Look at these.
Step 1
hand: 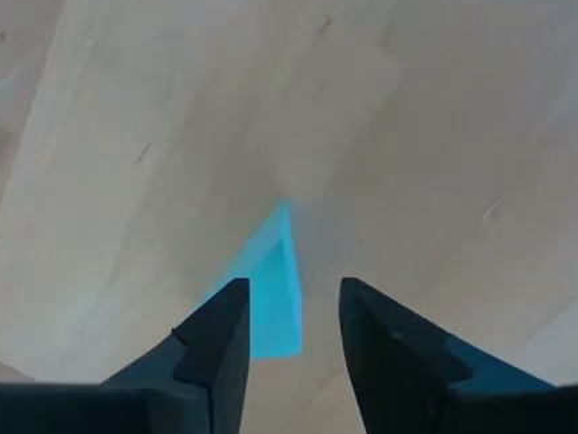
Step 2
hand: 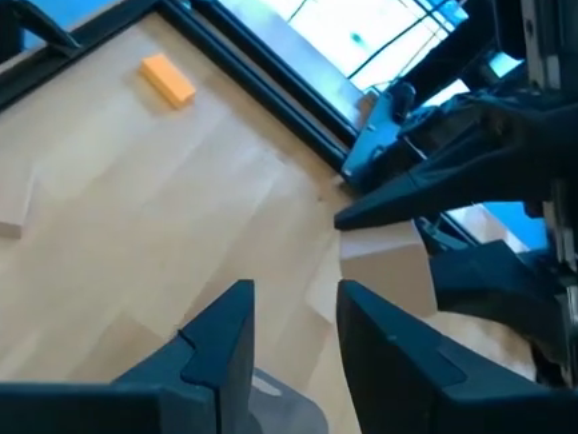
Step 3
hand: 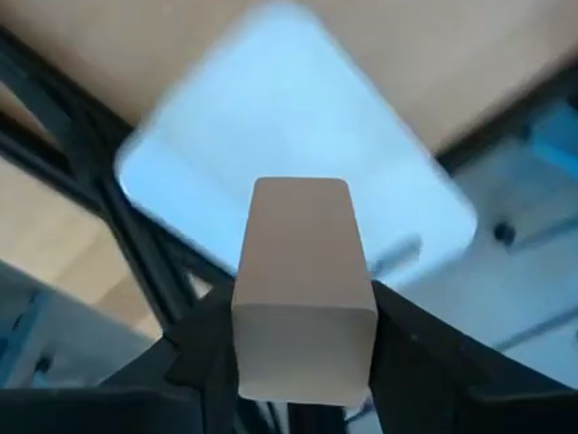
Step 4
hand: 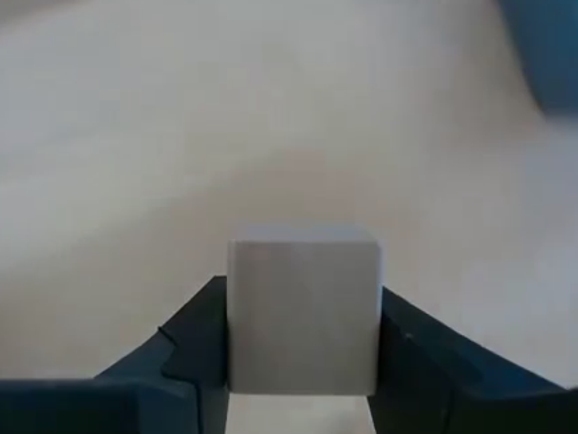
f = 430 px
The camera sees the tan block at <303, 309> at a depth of 8.3 cm.
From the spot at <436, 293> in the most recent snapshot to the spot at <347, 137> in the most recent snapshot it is 10.1 cm.
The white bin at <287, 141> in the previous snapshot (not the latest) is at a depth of 32.6 cm.
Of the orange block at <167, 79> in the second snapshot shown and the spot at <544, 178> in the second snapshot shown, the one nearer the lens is the spot at <544, 178> in the second snapshot shown.
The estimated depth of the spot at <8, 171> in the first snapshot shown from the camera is 14.5 cm.
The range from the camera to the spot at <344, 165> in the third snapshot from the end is 56.3 cm.
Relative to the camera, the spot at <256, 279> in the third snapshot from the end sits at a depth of 45.3 cm.
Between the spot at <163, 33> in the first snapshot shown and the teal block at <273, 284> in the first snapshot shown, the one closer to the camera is the spot at <163, 33> in the first snapshot shown.
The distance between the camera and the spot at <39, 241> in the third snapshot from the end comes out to 34.5 cm.
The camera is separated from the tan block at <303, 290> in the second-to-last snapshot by 9.1 cm.
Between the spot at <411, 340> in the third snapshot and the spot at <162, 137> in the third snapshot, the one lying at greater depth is the spot at <162, 137> in the third snapshot.
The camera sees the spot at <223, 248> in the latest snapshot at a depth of 21.6 cm.
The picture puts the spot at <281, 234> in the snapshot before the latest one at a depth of 11.1 cm.
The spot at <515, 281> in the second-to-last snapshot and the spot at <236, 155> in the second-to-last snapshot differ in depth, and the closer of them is the spot at <236, 155> in the second-to-last snapshot.
